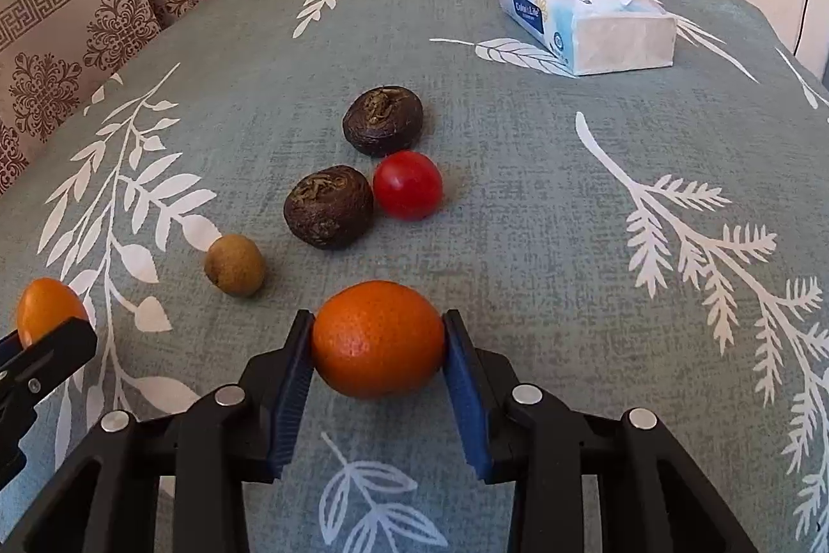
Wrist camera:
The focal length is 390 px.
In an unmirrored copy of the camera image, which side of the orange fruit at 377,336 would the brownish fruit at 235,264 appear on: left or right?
left

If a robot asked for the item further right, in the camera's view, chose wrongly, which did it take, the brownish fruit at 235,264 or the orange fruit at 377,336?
the brownish fruit

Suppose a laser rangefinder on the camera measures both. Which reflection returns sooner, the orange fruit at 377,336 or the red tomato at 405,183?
the orange fruit

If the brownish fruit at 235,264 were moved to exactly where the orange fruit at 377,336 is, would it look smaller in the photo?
no

